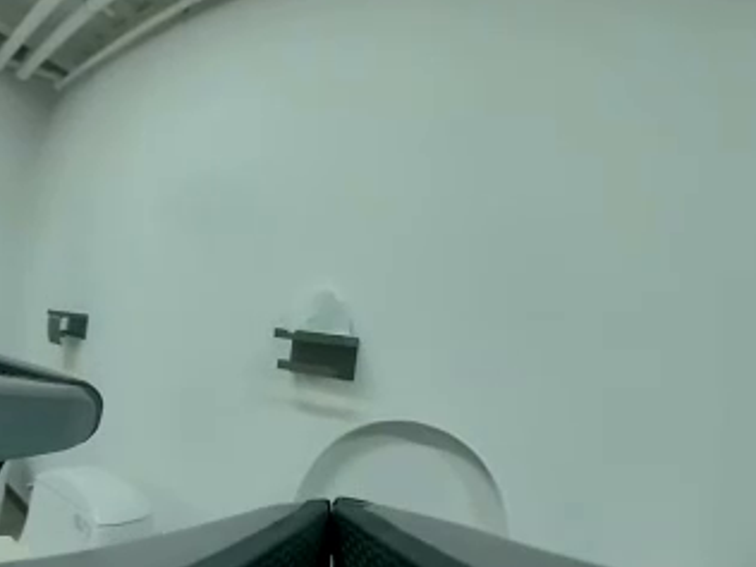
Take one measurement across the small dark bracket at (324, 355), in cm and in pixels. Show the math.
Actual size ≈ 15.3 cm
Edge pixels: (290, 351), (354, 359)
Apparent size = sqrt((354 - 290)^2 + (359 - 351)^2) = 64 px
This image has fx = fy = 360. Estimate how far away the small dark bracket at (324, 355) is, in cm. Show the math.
Depth = focal length * actual size / apparent size = 360 * 15.3 / 64 = 86.1 cm
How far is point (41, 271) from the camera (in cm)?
155.7
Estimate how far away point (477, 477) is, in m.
0.512
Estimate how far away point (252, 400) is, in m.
0.910
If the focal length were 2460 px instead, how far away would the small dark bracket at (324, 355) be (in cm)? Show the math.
Depth = focal length * actual size / apparent size = 2460 * 15.3 / 64 = 588.1 cm
